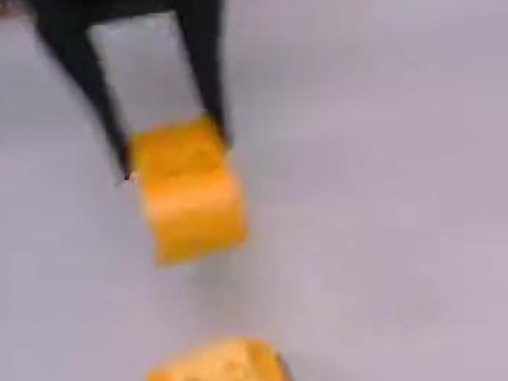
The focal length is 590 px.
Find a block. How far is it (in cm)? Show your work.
Pixel: (188, 192)
Edges: (142, 201), (237, 176)
Size in pixels = √((237 − 142)² + (201 − 176)²) = 98 px
True size ≈ 3.2 cm
Depth = focal length × true size / size in pixels = 590 × 3.2 / 98 = 19.3 cm
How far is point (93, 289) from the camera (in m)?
0.285
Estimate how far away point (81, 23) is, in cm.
18.9
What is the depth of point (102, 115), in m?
0.199
